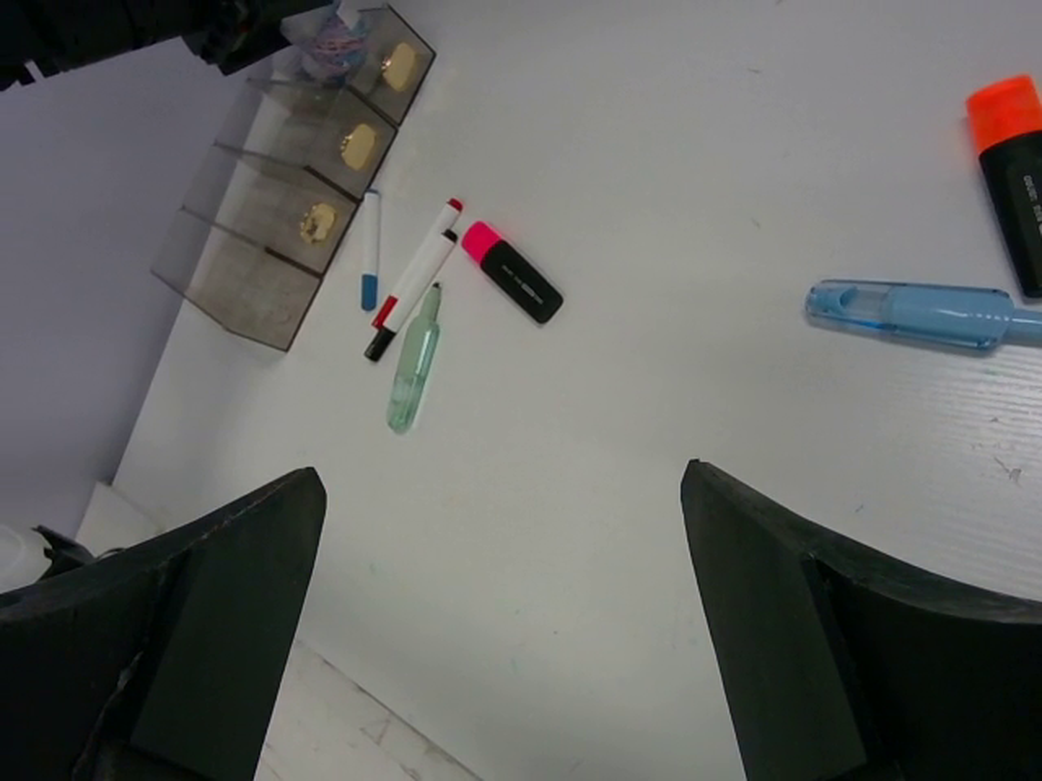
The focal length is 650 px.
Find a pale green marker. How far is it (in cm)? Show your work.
Position in the image: (420, 334)
Endpoints: (395, 430), (437, 283)
Size in pixels = √((437 − 395)² + (430 − 283)²) = 153 px
Physical size ≈ 11.7 cm
Depth = focal length × physical size ÷ size in pixels = 650 × 11.7 ÷ 153 = 49.7 cm
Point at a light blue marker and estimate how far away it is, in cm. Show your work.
Position in the image: (974, 318)
Endpoints: (922, 340), (925, 285)
Size in pixels = √((925 − 922)² + (340 − 285)²) = 55 px
Physical size ≈ 2.5 cm
Depth = focal length × physical size ÷ size in pixels = 650 × 2.5 ÷ 55 = 29.5 cm
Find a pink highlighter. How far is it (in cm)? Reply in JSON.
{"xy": [500, 261], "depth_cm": 45.1}
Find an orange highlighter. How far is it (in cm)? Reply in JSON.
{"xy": [1003, 109], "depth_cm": 28.7}
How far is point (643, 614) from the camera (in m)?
0.339
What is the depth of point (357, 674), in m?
0.445
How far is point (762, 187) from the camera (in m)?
0.365
